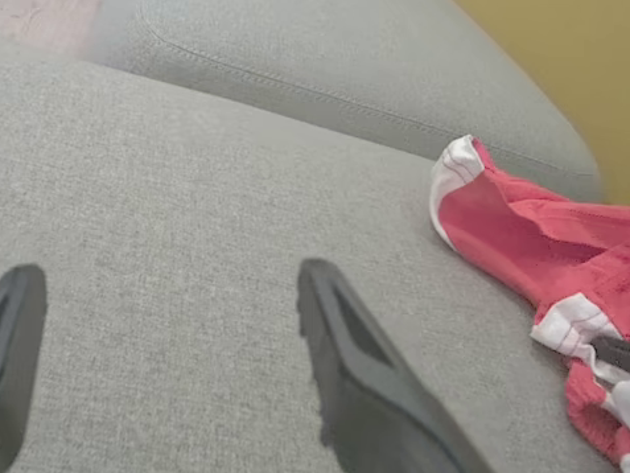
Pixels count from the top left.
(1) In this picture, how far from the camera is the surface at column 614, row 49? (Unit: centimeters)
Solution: Approx. 87.3 cm
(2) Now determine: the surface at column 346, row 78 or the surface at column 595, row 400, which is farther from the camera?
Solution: The surface at column 346, row 78
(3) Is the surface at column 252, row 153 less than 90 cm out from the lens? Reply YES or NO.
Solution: YES
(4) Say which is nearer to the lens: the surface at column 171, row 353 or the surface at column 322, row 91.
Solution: The surface at column 171, row 353
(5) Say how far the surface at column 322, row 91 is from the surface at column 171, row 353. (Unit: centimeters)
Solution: Approx. 44.2 cm
